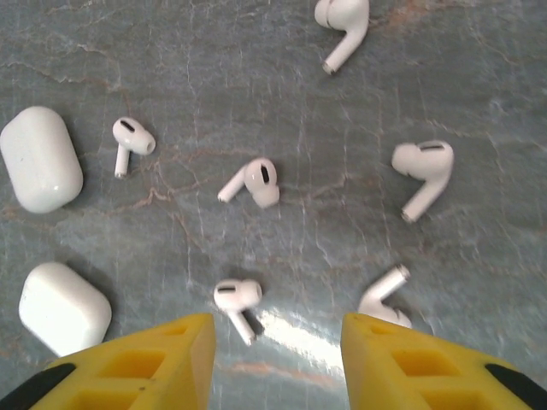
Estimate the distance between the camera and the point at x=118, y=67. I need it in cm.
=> About 19.0 cm
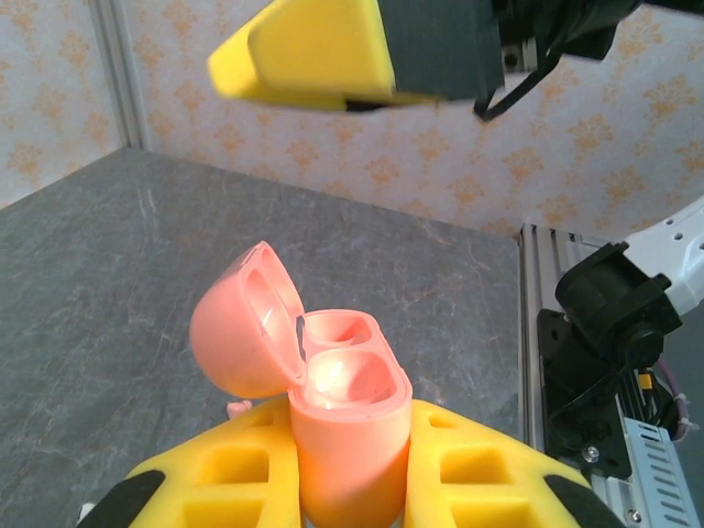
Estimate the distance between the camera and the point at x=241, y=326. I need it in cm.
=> About 6.2 cm
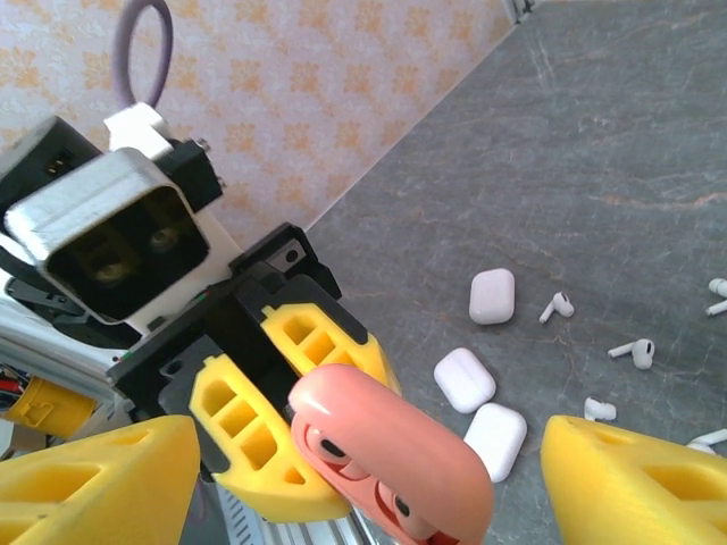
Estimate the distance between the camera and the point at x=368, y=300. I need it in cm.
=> About 56.3 cm
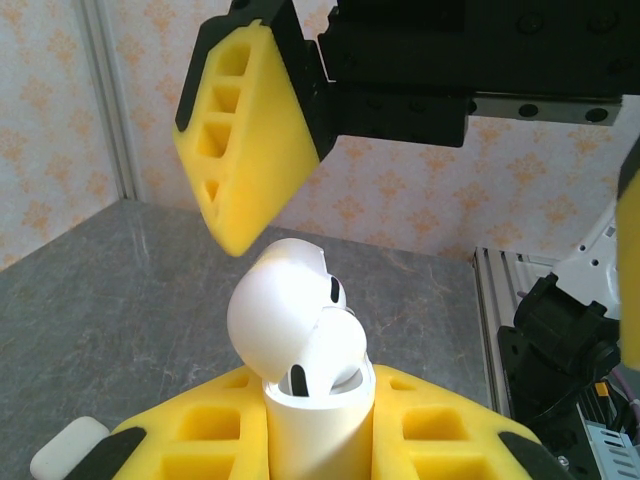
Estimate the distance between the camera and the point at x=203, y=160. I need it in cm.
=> About 10.8 cm
